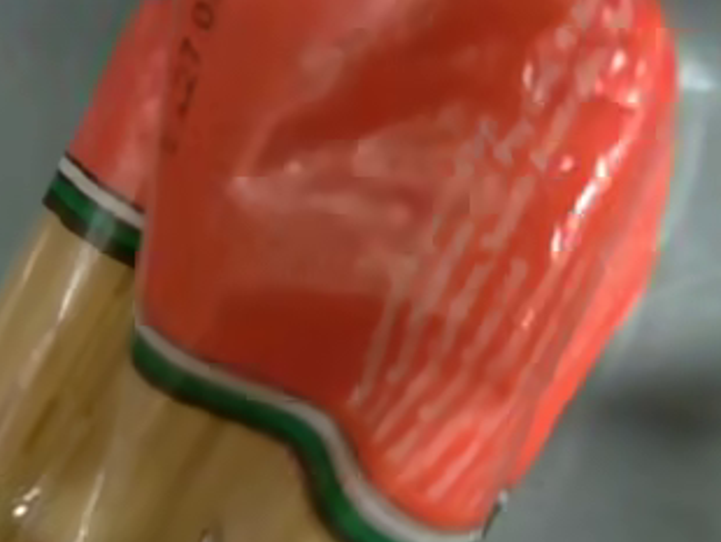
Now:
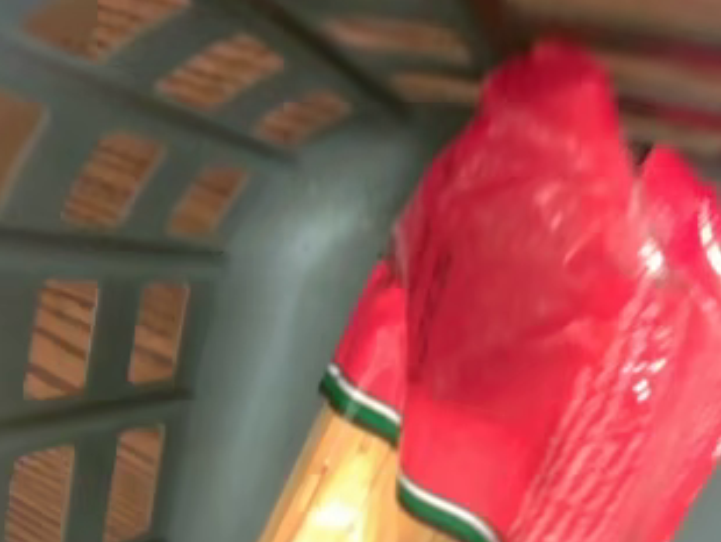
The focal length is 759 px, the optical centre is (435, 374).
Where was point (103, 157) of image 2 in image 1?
out of view
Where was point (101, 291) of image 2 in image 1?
out of view
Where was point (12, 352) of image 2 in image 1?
out of view
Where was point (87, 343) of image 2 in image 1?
out of view
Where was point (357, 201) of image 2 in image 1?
out of view
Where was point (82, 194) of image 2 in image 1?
out of view
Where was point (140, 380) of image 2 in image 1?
out of view
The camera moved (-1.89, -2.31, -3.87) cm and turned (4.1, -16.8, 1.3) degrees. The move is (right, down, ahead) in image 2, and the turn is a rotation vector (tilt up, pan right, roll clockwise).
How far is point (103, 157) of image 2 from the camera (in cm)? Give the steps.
Match in image 1: out of view, so can't triangulate
Depth ~ 11.6 cm
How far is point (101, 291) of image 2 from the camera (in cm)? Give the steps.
Match in image 1: out of view, so can't triangulate
Depth ~ 13.6 cm
